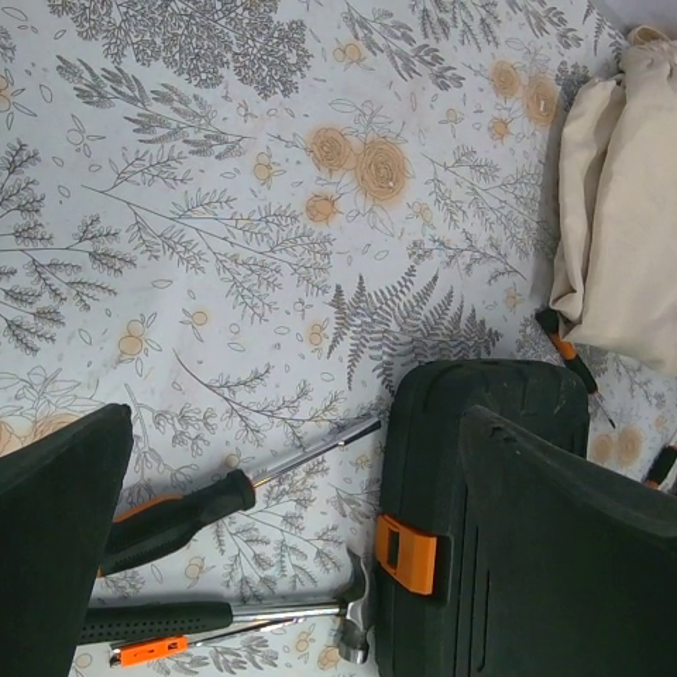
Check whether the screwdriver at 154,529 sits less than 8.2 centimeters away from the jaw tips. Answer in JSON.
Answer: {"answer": false}
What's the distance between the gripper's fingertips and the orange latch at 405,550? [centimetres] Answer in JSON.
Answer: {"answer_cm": 23.7}
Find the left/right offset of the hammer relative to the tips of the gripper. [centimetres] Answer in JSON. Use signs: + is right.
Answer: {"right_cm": -8.4}
